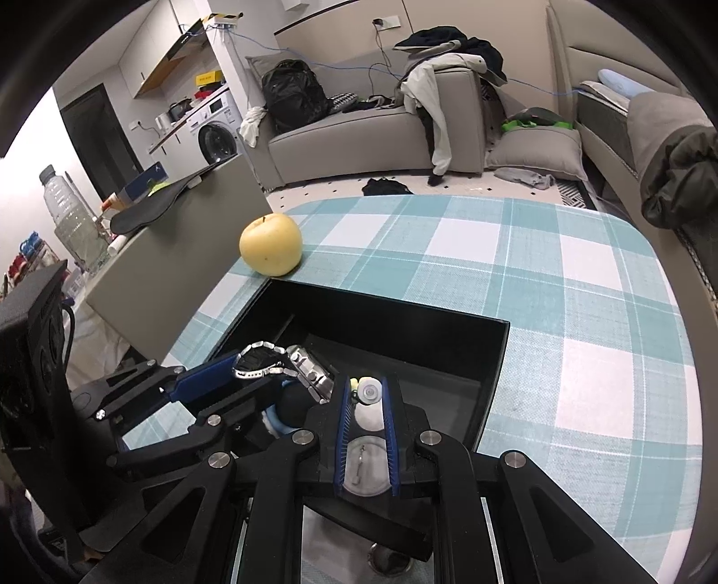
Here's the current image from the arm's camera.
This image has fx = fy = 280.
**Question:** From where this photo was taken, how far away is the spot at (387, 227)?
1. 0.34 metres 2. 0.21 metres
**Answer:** 1.

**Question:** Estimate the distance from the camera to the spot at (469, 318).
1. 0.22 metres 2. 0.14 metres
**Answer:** 2.

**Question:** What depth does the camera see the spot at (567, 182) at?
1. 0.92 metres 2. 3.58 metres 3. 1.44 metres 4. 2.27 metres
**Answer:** 1.

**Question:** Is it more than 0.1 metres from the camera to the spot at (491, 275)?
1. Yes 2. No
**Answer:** 1.

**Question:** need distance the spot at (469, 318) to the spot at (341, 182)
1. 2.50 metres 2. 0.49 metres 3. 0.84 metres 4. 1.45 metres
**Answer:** 4.

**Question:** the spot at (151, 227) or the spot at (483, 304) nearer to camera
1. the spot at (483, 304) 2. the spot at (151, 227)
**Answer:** 1.

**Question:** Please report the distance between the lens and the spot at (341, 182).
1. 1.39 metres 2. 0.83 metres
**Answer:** 1.

